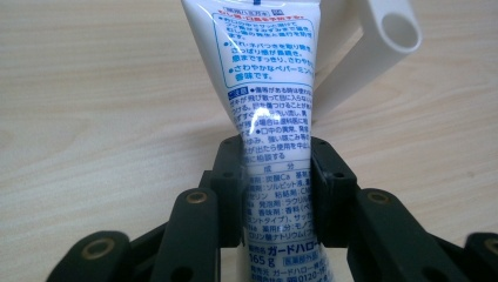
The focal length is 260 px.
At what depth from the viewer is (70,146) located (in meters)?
0.166

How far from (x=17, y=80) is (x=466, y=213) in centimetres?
35.7

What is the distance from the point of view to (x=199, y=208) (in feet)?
0.217

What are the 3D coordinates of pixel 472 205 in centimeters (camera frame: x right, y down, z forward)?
(19.3, 5.5, 21.9)

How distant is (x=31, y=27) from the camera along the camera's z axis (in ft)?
0.599

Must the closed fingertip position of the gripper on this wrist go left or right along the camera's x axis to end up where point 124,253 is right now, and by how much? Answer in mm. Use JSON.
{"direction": "left", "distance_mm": 37}

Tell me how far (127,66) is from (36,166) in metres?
0.089

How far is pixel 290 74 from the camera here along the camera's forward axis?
0.298 feet

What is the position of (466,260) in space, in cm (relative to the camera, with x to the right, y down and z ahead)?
(5.1, 2.8, 5.9)

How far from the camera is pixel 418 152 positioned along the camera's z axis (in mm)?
222

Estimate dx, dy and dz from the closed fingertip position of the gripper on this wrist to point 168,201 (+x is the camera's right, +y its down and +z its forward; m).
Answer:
(-0.063, 0.033, 0.056)

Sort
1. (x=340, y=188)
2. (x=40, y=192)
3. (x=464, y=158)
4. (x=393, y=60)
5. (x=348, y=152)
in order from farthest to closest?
1. (x=464, y=158)
2. (x=348, y=152)
3. (x=40, y=192)
4. (x=393, y=60)
5. (x=340, y=188)

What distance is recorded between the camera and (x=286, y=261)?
8.1cm

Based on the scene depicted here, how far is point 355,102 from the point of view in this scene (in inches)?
8.75

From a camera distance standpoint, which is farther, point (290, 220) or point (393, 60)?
point (393, 60)

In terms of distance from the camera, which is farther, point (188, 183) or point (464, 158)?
point (464, 158)

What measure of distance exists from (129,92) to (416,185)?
24.0 cm

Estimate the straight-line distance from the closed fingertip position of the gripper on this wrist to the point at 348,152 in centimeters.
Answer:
11.8

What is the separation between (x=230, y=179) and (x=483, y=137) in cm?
28.5

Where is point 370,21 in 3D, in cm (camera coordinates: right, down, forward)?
(5.6, -5.5, 11.7)

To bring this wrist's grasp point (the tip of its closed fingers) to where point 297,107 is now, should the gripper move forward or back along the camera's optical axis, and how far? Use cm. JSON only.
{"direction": "back", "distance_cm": 2.4}

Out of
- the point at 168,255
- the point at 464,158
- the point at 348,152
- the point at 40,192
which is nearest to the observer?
the point at 168,255

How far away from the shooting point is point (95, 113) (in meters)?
0.175

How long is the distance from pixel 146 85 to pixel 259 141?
13.6cm

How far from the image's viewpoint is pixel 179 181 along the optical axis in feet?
0.571

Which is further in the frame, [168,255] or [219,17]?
[219,17]

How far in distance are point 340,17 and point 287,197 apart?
4.69 inches
